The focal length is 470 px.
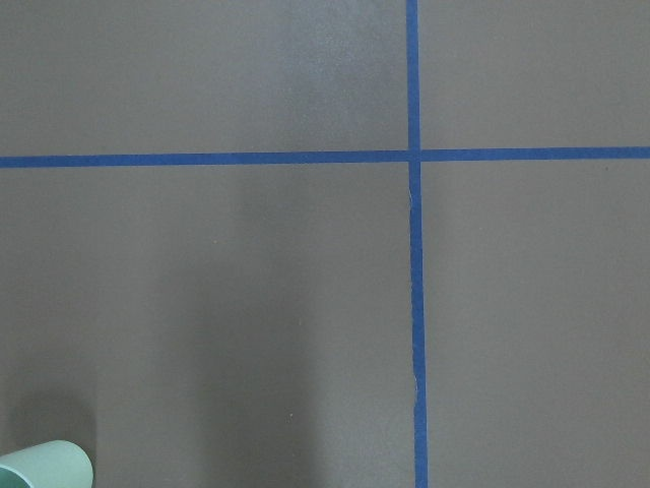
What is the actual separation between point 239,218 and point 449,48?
0.236m

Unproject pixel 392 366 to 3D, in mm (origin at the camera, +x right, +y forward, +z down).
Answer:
(56, 388, 103)

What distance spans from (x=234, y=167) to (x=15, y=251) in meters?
0.202

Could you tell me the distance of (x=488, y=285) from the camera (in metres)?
0.392

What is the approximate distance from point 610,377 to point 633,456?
6.4 cm

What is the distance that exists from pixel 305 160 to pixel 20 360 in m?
0.295

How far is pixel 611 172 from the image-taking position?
398 mm

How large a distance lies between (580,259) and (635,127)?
125 millimetres

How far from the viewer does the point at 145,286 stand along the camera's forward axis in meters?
0.399

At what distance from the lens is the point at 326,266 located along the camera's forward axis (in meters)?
0.396

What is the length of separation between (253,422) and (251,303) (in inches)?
3.83

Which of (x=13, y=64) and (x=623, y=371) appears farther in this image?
(x=13, y=64)

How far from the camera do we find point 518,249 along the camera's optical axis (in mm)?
394

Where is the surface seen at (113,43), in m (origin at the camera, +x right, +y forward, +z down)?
(-0.190, 0.419, -0.178)

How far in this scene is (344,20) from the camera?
41.5 centimetres

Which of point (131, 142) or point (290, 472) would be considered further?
point (131, 142)

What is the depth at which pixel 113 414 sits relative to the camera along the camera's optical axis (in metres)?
0.389

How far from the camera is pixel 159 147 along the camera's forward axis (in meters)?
0.409

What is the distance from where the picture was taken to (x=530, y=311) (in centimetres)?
38.9

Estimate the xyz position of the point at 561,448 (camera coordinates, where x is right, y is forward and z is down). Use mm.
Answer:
(191, 378, 167)
